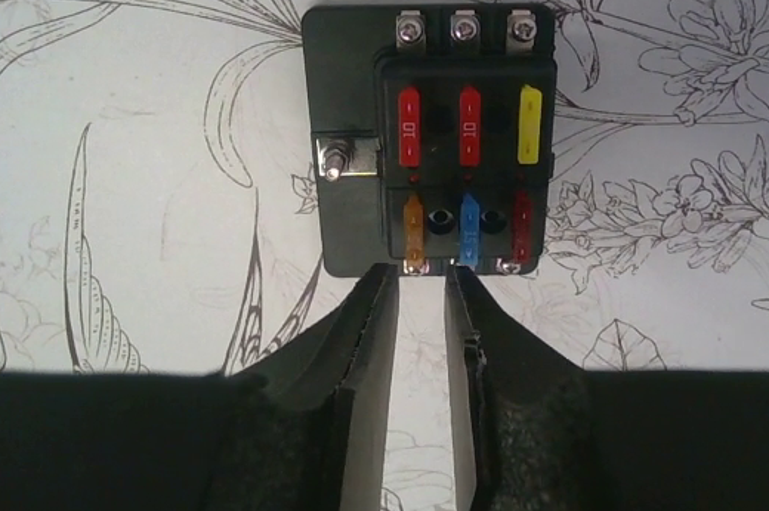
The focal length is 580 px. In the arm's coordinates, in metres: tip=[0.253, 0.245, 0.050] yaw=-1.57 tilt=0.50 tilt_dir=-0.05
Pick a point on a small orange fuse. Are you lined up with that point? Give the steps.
Small orange fuse: pixel (413, 208)
Spot straight below the gripper: (407, 247)
Error right in the image: about 0.001 m
Error up in the image: about 0.012 m
Image right, in the arm's axes = (cos(yaw), sin(yaw)) = (cos(-1.57), sin(-1.57)) = (0.001, -1.000)
Image up, in the arm's axes = (-sin(yaw), cos(yaw)) = (1.000, 0.001)
Move = error right * image right + error up * image up = 0.001 * (0.001, -1.000) + 0.012 * (1.000, 0.001) = (0.012, -0.001) m
New position = tip + move = (0.253, 0.245) + (0.012, -0.001) = (0.265, 0.244) m
Length of the move = sqrt(0.012^2 + (-0.001)^2) = 0.012 m
Lined up (within 0.02 m)? 0.012 < 0.02, so yes
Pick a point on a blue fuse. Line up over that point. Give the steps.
Blue fuse: pixel (469, 208)
Spot straight below the gripper: (407, 247)
Error right in the image: about 0.017 m
Error up in the image: about 0.012 m
Image right, in the arm's axes = (cos(yaw), sin(yaw)) = (cos(-1.57), sin(-1.57)) = (0.001, -1.000)
Image up, in the arm's axes = (-sin(yaw), cos(yaw)) = (1.000, 0.001)
Move = error right * image right + error up * image up = 0.017 * (0.001, -1.000) + 0.012 * (1.000, 0.001) = (0.012, -0.017) m
New position = tip + move = (0.253, 0.245) + (0.012, -0.017) = (0.265, 0.228) m
Length of the move = sqrt(0.012^2 + (-0.017)^2) = 0.021 m
Lined up already (within 0.02 m)? 0.021 >= 0.02, so no
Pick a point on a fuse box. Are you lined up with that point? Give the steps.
Fuse box: pixel (432, 98)
Spot straight below the gripper: (407, 247)
Error right in the image: about 0.007 m
Error up in the image: about 0.042 m
Image right, in the arm's axes = (cos(yaw), sin(yaw)) = (cos(-1.57), sin(-1.57)) = (0.001, -1.000)
Image up, in the arm's axes = (-sin(yaw), cos(yaw)) = (1.000, 0.001)
Move = error right * image right + error up * image up = 0.007 * (0.001, -1.000) + 0.042 * (1.000, 0.001) = (0.042, -0.007) m
New position = tip + move = (0.253, 0.245) + (0.042, -0.007) = (0.295, 0.238) m
Length of the move = sqrt(0.042^2 + (-0.007)^2) = 0.043 m
Lined up (within 0.02 m)? 0.043 >= 0.02, so no
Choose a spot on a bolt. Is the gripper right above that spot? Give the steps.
Bolt: pixel (410, 28)
Spot straight below the gripper: (407, 247)
Error right in the image: about 0.001 m
Error up in the image: about 0.059 m
Image right, in the arm's axes = (cos(yaw), sin(yaw)) = (cos(-1.57), sin(-1.57)) = (0.001, -1.000)
Image up, in the arm's axes = (-sin(yaw), cos(yaw)) = (1.000, 0.001)
Move = error right * image right + error up * image up = 0.001 * (0.001, -1.000) + 0.059 * (1.000, 0.001) = (0.059, -0.001) m
New position = tip + move = (0.253, 0.245) + (0.059, -0.001) = (0.312, 0.244) m
Length of the move = sqrt(0.059^2 + (-0.001)^2) = 0.059 m
Lined up (within 0.02 m)? 0.059 >= 0.02, so no
